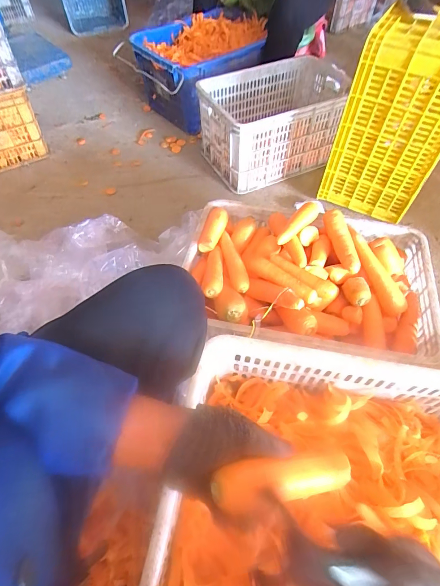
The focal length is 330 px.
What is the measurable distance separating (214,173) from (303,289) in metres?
0.870

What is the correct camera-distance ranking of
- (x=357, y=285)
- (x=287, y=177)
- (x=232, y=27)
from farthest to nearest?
(x=232, y=27) → (x=287, y=177) → (x=357, y=285)

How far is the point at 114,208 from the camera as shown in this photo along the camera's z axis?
1.252 metres

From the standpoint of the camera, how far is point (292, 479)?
31.2cm

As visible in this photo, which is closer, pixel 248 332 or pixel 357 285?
pixel 248 332

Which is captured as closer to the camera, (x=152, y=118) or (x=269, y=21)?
(x=269, y=21)

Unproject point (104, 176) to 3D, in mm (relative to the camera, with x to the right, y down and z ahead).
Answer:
(-476, -481, 1357)

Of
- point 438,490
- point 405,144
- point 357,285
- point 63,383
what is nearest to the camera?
point 63,383

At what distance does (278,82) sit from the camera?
52.32 inches

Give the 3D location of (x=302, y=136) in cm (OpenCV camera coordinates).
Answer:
(30.1, -57.3, 120.5)

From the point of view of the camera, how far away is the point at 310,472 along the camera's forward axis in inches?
12.74

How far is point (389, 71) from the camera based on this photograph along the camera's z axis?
0.831 metres

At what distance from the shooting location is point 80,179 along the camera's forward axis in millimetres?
1367

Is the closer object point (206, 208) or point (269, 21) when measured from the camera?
point (206, 208)

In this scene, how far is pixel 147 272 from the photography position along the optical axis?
451mm

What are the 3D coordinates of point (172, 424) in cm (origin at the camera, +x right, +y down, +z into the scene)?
(-4.5, 12.5, 31.2)

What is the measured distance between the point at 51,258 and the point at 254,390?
68.2cm

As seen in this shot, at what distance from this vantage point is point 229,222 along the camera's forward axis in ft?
2.759

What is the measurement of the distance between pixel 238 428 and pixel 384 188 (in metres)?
1.040

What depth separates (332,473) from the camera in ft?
1.086

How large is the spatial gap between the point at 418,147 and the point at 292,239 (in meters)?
0.558

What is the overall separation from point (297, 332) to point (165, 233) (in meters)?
0.587

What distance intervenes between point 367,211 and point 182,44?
117.4 centimetres
